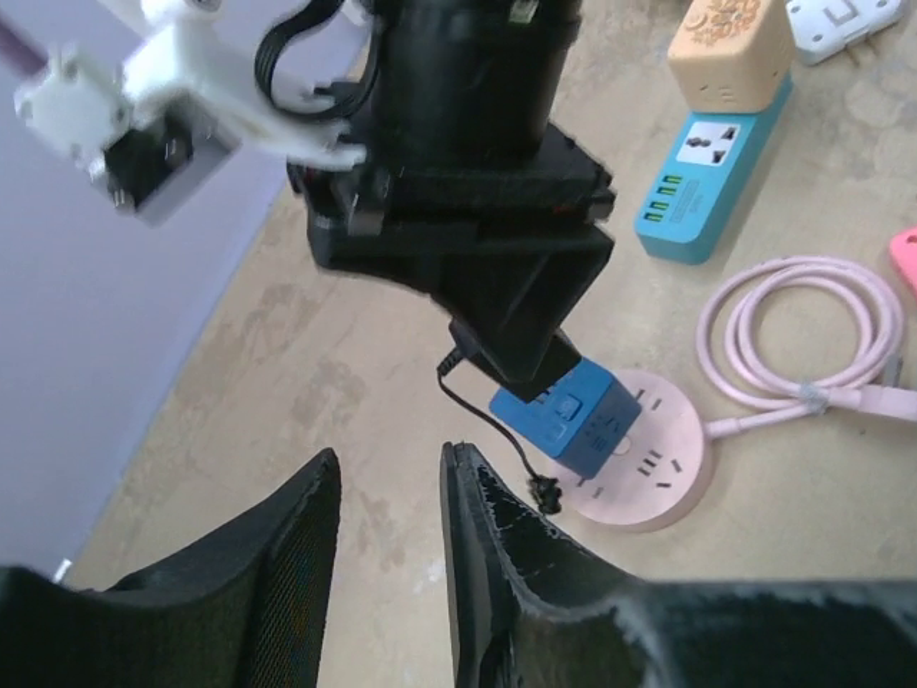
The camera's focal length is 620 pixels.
(1) I want to add a text label beside the teal power strip on its side away from the gripper. Should it go to the left or right of the teal power strip? Format: JSON
Solution: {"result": "right"}
(2) Splitting the photo down the middle, which half would be safe to throw away if the teal power strip is needed, right or left? Format: JSON
Solution: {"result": "left"}
(3) If the photo is revealed on screen with a downward wipe, which of the blue cube at 576,422 or the teal power strip shows up first? Format: JSON
Solution: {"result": "the teal power strip"}
(4) If the gripper ignored the item closer to the image's top edge, which of the teal power strip or the blue cube at 576,422 would it pick? Format: JSON
Solution: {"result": "the blue cube"}
